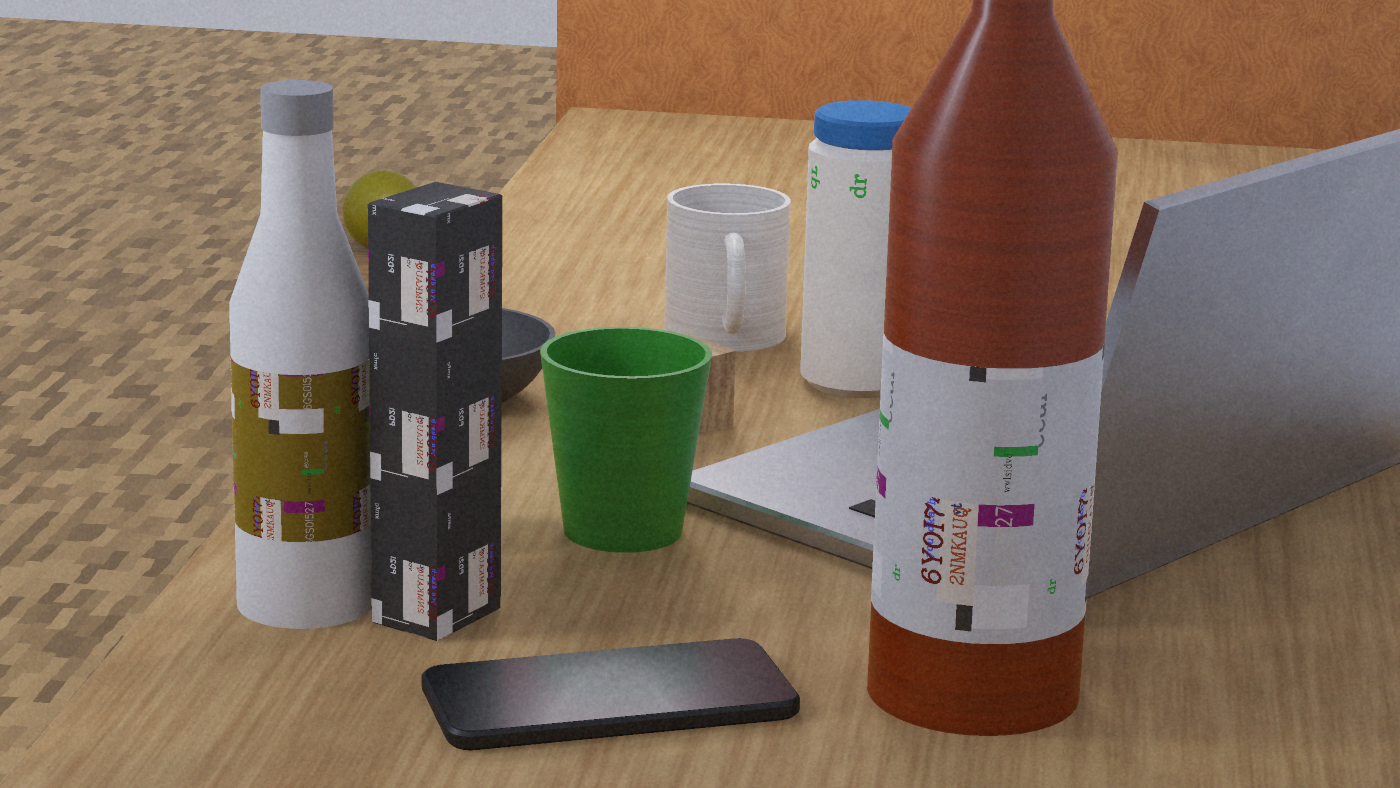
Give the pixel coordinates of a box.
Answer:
(435, 407)

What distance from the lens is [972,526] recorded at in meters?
1.17

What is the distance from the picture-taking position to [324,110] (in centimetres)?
123.3

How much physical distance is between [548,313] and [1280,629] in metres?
0.57

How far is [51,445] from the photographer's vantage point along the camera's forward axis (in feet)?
12.00

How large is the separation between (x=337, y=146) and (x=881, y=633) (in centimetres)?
405.7

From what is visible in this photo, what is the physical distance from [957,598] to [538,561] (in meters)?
0.26

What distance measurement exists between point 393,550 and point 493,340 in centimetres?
10.0

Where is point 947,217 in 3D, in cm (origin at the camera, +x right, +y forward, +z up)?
(9.4, 113.6, 6.7)

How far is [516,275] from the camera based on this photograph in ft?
5.95

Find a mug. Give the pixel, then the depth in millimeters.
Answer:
(728, 264), 1631 millimeters

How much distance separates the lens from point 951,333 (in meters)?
1.15

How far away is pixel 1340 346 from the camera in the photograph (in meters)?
1.40

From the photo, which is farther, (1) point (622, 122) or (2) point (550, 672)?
(1) point (622, 122)

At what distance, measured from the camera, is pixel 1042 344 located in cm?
114.6

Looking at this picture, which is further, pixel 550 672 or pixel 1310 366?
pixel 1310 366

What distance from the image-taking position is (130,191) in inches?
190.61

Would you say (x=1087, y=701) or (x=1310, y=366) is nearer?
(x=1087, y=701)

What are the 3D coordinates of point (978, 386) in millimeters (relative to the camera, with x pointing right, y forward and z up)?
(108, 1150, 3)
